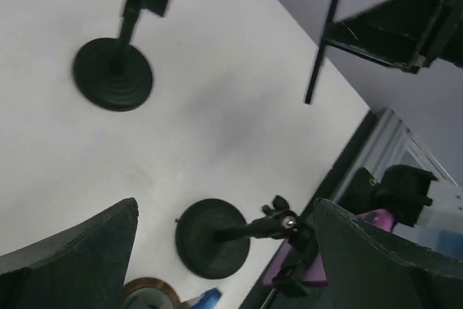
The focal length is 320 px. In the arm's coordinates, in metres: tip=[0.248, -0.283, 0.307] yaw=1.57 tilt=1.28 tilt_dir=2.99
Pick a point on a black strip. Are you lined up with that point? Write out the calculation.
Black strip: pixel (260, 298)
Spot straight below the gripper: (117, 257)
Error right in the image ≈ 0.207 m
Error up in the image ≈ -0.049 m
Image right, in the arm's axes = (cos(yaw), sin(yaw)) = (cos(1.57), sin(1.57)) = (0.001, 1.000)
Image up, in the arm's axes = (-sin(yaw), cos(yaw)) = (-1.000, 0.001)
Move = error right × image right + error up × image up = 0.207 × (0.001, 1.000) + (-0.049) × (-1.000, 0.001) = (0.049, 0.207) m
Target = tip + move = (0.248, -0.283) + (0.049, 0.207) = (0.297, -0.076) m
Length of the move = √(0.049² + 0.207²) = 0.213 m
Lined up (within 0.02 m)? 0.213 ≥ 0.02, so no
